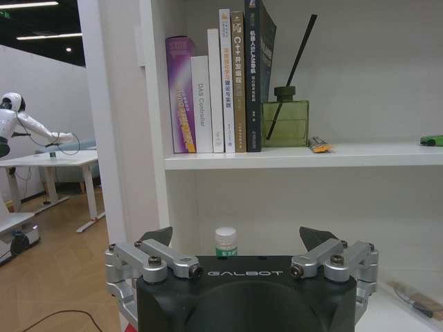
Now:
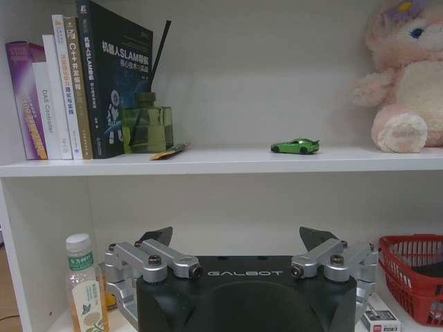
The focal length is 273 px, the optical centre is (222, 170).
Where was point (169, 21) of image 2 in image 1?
[314, 16]
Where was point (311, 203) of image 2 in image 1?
[422, 197]
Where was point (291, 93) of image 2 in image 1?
[411, 87]
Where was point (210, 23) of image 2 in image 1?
[334, 18]
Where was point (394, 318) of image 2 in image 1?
out of view
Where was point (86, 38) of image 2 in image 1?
[252, 32]
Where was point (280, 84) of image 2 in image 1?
[401, 79]
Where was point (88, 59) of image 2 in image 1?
[252, 53]
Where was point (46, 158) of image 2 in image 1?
[195, 151]
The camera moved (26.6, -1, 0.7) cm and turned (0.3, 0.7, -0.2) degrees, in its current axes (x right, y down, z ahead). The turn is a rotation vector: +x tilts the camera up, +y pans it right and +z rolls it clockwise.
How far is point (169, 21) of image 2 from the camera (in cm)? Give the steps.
Match in image 1: (314, 16)
Lens distortion: small
Corrected for the turn = (314, 16) rotated by (-0.3, -0.7, 0.2) degrees = (311, 19)
Shift in x = 311 - 169 = 142 px
Pixels from centre = 311 - 222 = 89 px
Depth = (focal length × move right - pixels from centre × move ahead) / shift = (273 × 26.6 - 89 × 0.7) / 142 = (7261.8 - 62.3) / 142 = 7199.5 / 142 = 50.7 cm
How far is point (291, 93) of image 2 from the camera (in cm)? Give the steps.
Match in image 1: (411, 87)
Lens distortion: small
Corrected for the turn = (411, 87) rotated by (-0.3, -0.7, 0.2) degrees = (406, 90)
Shift in x = 406 - 291 = 115 px
Pixels from centre = 406 - 222 = 184 px
Depth = (focal length × move right - pixels from centre × move ahead) / shift = (273 × 26.6 - 184 × 0.7) / 115 = (7261.8 - 128.8) / 115 = 7133 / 115 = 62.0 cm
